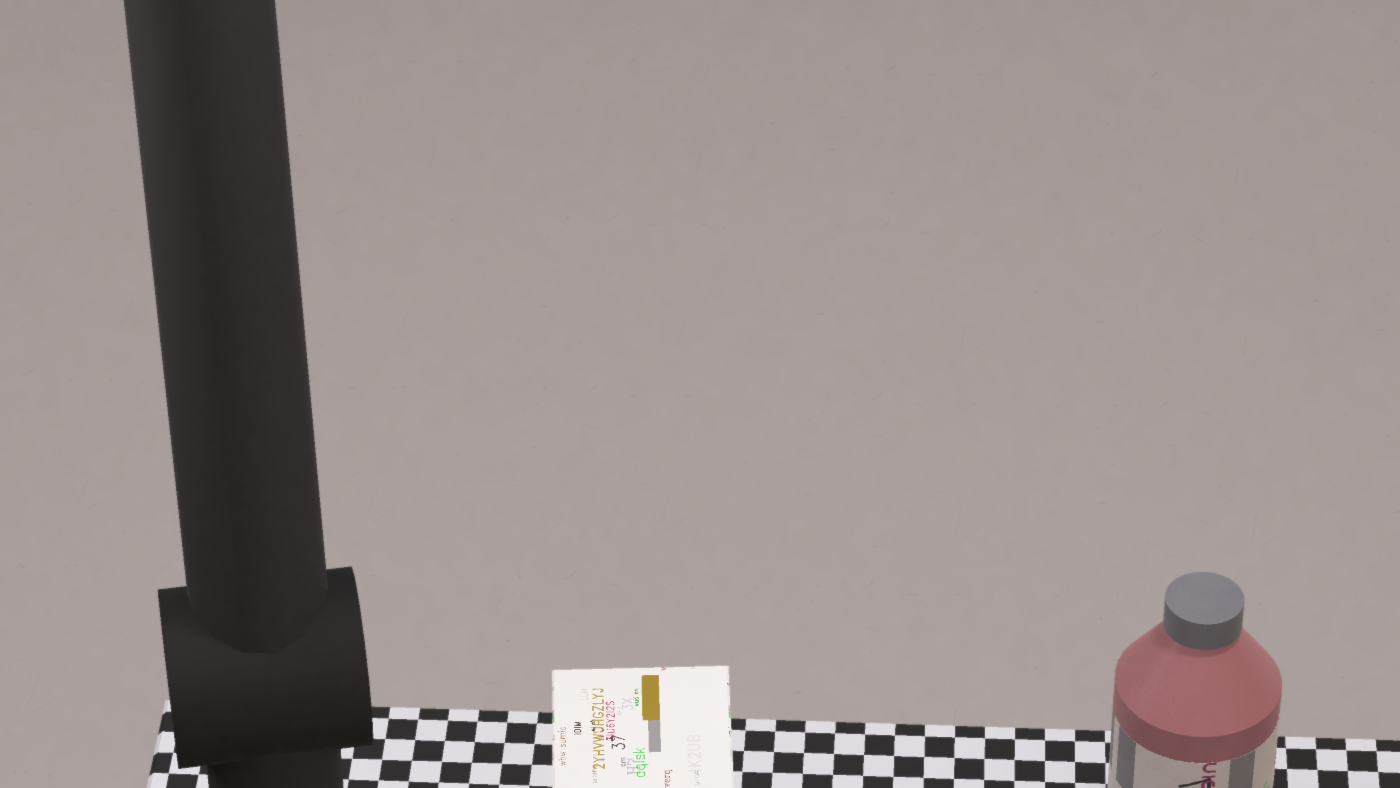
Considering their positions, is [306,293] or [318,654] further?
[306,293]

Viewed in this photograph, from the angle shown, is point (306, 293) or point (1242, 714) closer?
point (1242, 714)

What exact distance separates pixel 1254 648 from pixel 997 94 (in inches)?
64.92

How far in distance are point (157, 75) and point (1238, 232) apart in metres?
1.81

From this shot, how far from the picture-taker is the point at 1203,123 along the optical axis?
11.096ft

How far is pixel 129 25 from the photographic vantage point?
156.0 cm

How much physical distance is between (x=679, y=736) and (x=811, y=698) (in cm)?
130.0

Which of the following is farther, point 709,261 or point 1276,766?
point 709,261

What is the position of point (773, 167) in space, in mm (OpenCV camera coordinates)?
(52, -161, 3345)

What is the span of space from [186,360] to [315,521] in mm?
84

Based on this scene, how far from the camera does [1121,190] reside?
10.893ft

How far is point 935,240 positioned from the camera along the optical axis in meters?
3.28

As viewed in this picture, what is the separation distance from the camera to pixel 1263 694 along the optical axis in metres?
1.79

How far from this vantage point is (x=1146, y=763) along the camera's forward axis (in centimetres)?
179.9

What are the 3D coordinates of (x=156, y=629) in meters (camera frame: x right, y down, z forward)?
(-0.343, 0.149, 2.969)

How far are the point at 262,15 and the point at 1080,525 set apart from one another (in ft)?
5.08

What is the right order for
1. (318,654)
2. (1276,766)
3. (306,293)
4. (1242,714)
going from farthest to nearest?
(306,293) → (1276,766) → (1242,714) → (318,654)

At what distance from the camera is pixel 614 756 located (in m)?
1.61

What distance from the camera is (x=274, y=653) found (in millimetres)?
1663

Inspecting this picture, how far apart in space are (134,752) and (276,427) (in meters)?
1.29

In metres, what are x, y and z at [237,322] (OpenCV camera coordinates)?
(-0.157, -0.024, 1.598)

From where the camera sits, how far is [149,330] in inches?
126.23

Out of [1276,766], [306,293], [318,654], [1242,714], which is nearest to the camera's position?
[318,654]
